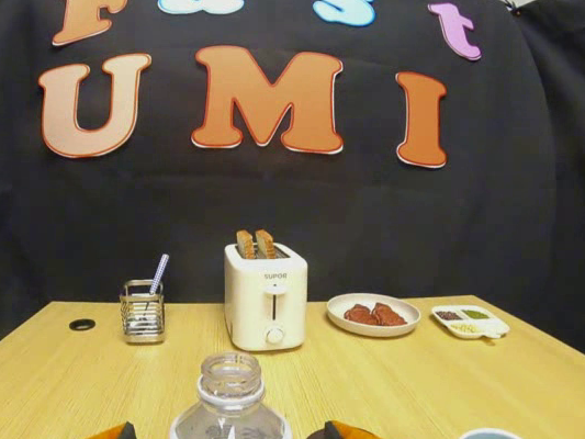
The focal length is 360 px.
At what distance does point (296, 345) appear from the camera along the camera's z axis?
530 millimetres

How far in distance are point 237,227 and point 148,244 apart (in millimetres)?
203

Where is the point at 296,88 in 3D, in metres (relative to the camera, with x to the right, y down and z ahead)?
(0.022, -0.365, 0.820)

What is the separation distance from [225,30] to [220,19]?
0.046 meters

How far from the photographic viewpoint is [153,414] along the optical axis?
322 mm

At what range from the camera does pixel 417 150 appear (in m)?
0.908

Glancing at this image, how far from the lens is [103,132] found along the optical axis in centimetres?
71.9

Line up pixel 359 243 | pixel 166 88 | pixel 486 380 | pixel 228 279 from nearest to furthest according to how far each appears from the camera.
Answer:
pixel 486 380, pixel 228 279, pixel 166 88, pixel 359 243

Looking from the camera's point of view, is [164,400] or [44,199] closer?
[164,400]

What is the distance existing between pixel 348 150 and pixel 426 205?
0.266 metres

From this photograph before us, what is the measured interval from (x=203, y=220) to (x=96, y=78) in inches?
19.04

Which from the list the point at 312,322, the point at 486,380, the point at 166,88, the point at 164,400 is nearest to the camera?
the point at 164,400

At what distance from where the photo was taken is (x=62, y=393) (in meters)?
0.330

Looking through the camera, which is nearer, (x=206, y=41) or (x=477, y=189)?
(x=206, y=41)

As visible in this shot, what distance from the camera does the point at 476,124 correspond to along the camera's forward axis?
0.965 m

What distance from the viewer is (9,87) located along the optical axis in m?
0.650

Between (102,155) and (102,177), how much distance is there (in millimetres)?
59

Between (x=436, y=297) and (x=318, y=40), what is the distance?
32.04 inches

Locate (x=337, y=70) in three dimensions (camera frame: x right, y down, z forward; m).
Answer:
(0.127, -0.438, 0.846)

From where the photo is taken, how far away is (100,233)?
722 mm

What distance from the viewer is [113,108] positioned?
72.3cm

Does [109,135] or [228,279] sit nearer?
[228,279]

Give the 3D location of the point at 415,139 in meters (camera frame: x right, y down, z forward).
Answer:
(0.330, -0.251, 0.906)
